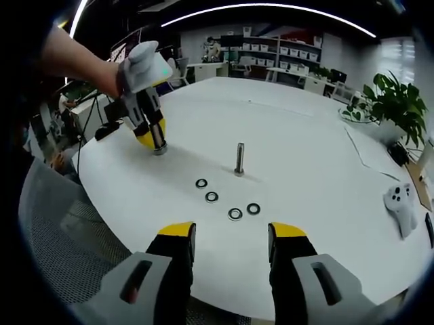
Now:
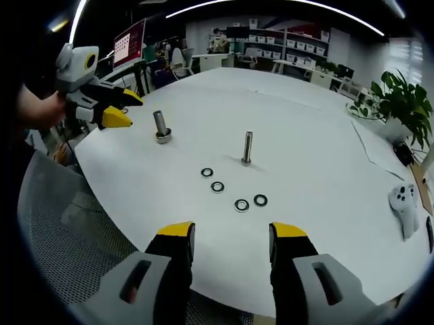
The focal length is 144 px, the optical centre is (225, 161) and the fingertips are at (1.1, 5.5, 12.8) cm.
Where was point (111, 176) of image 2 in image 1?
[108, 186]
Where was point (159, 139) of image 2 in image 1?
[154, 150]
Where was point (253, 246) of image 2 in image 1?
[249, 252]
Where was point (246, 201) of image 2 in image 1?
[239, 210]
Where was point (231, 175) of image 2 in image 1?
[225, 186]
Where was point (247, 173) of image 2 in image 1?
[241, 183]
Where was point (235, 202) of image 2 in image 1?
[229, 212]
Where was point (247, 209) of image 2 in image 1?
[240, 217]
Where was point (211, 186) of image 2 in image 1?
[205, 196]
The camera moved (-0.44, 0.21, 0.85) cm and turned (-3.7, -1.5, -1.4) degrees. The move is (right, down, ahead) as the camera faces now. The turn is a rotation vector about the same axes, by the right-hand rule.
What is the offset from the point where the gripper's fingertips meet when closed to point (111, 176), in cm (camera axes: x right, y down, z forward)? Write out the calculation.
Same point in image 1: (108, 186)
Lens distortion: too large to triangulate
Depth by eye ≈ 21.7 cm
Right of the camera ≈ -22.7 cm
Down from the camera ≈ 2.9 cm
From the fingertips = (right, down, depth) − fingertips = (-22.7, 2.9, 21.7) − (1.1, 5.5, 12.8) = (-23.8, -2.6, 8.9) cm
Would the fingertips close on that exact spot? no
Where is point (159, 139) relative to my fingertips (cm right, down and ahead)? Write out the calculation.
Same point in image 1: (154, 150)
Lens distortion: small
With the camera's turn undone = (154, 150) rotated by (3.7, 1.5, 1.4) degrees = (159, 139)
Disparity in x = 159 − 159 = 0 px, too small to triangulate
Depth by eye ≈ 27.2 cm
Right of the camera ≈ -13.8 cm
Down from the camera ≈ -4.7 cm
From the fingertips = (right, down, depth) − fingertips = (-13.8, -4.7, 27.2) − (1.1, 5.5, 12.8) = (-14.9, -10.2, 14.4) cm
Would the fingertips close on that exact spot? no
